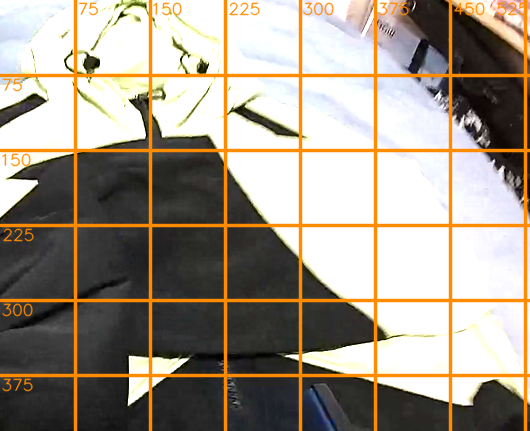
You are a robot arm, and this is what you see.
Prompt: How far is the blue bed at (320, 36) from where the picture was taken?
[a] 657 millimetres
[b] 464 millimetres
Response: [a] 657 millimetres

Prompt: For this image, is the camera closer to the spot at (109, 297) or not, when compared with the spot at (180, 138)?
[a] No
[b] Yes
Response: [b] Yes

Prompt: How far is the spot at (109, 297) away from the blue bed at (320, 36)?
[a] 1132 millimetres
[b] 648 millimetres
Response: [b] 648 millimetres

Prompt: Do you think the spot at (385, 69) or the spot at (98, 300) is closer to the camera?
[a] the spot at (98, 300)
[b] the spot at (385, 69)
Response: [a] the spot at (98, 300)

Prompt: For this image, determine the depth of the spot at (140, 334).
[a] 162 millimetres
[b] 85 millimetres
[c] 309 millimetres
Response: [a] 162 millimetres

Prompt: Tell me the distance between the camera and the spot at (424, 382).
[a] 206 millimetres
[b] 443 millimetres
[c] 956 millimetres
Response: [a] 206 millimetres

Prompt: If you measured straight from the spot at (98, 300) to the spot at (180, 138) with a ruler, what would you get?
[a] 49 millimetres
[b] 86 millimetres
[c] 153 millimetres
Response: [c] 153 millimetres

